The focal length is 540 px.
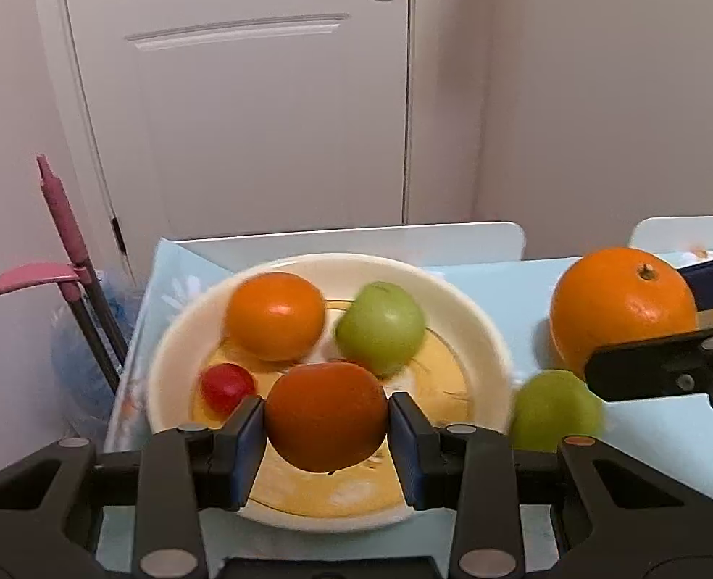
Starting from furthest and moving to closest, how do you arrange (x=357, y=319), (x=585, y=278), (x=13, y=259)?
(x=13, y=259) > (x=357, y=319) > (x=585, y=278)

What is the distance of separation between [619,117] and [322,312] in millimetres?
595

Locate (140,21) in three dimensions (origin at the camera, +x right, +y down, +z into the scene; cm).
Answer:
(-46.2, -58.4, 100.3)

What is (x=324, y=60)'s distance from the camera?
112.0 centimetres

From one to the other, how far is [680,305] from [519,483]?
0.105m

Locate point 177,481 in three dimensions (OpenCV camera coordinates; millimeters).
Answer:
(-29, 32, 82)

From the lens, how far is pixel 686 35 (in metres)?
0.491

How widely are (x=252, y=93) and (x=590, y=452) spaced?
1.191 metres

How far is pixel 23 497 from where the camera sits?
7.6cm

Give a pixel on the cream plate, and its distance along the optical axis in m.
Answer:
(190,333), 0.317 m

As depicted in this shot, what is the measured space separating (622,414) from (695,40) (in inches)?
17.99

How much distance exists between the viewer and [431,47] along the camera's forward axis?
1122 mm

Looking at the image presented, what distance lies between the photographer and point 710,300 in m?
0.178

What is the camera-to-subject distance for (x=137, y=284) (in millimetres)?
1442

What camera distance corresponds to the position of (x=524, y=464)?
0.096 m

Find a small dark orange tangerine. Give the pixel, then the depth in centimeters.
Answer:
(327, 414), 13.5 centimeters

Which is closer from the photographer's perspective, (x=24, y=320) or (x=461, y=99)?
(x=24, y=320)

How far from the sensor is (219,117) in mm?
1174

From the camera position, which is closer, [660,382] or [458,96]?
[660,382]

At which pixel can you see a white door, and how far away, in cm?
(248, 1), 101.5 cm

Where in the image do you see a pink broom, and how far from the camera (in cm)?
(68,247), 46.2 cm

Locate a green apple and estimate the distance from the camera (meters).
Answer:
(380,326), 0.294 meters

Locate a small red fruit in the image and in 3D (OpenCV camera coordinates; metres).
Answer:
(226,386), at (-0.070, 0.052, 0.282)
